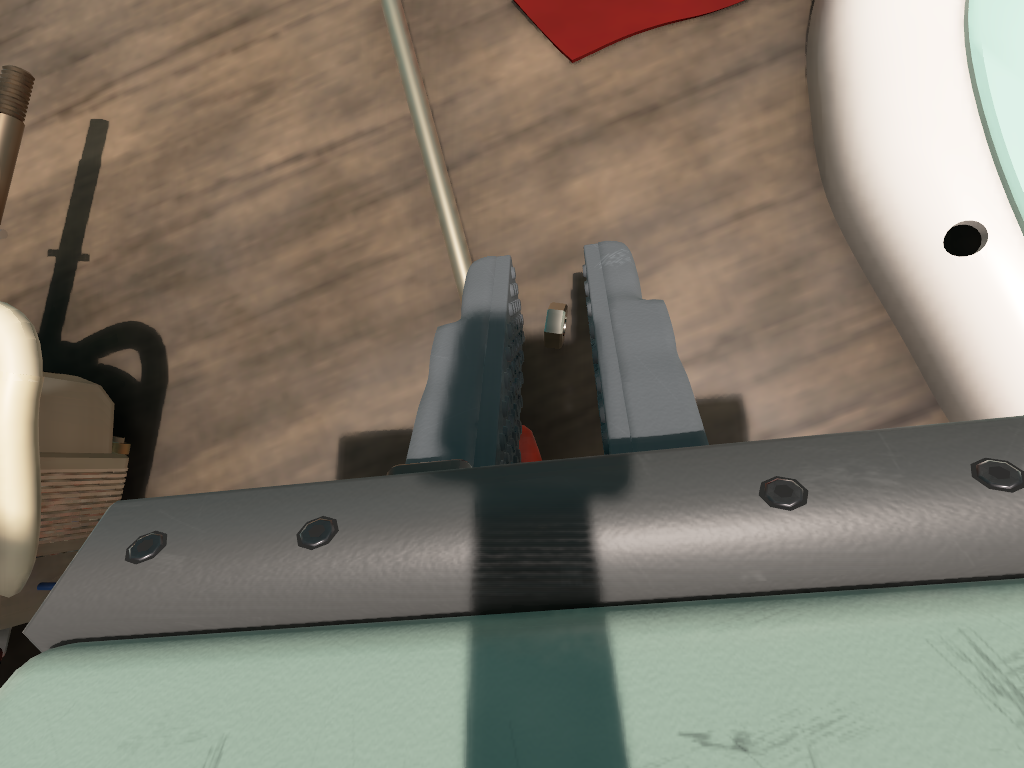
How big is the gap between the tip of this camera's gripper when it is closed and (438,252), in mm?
57

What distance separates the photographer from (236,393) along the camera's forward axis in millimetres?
209

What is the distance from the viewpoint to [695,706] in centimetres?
5.3

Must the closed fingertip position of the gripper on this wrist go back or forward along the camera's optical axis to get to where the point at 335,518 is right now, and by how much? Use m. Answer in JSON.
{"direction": "back", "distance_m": 0.085}

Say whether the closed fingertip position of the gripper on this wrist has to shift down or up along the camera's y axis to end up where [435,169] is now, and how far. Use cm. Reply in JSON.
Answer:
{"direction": "up", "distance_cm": 3.7}

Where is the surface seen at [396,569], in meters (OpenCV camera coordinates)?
(-0.012, 0.019, 0.069)

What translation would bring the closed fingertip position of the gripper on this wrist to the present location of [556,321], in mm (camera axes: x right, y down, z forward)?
(3, 6, 25)

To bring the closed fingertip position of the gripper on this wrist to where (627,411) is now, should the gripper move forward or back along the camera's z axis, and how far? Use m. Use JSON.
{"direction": "back", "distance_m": 0.059}

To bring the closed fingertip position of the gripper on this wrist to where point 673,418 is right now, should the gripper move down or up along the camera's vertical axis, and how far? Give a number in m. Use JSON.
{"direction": "down", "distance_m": 0.029}

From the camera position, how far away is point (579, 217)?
20.1 cm

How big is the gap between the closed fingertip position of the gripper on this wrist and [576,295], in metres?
0.038

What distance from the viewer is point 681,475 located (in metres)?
0.074

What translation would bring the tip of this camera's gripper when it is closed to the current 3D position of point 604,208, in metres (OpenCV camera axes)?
(0.018, -0.029, 0.039)

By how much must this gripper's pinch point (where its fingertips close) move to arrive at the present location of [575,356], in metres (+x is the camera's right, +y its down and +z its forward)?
(0.009, 0.015, 0.035)

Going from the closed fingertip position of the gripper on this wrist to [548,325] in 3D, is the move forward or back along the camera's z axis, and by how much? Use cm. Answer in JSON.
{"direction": "forward", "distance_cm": 2.5}

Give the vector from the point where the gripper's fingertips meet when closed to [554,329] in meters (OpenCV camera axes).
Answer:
(0.002, 0.008, 0.025)

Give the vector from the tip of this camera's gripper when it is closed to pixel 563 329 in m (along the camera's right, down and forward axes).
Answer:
(0.005, 0.008, 0.027)
